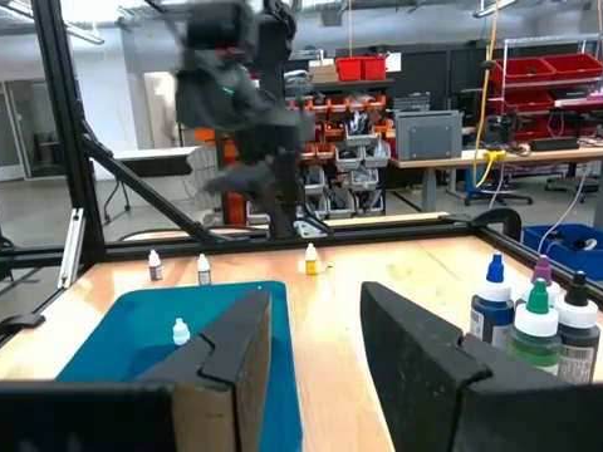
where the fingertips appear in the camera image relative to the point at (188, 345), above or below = Above.
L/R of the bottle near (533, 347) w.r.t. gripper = Right.
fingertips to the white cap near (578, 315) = 0.295 m.
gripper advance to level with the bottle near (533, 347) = 0.149 m.
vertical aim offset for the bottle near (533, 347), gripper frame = 0.130 m down.
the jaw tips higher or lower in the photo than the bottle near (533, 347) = Higher.
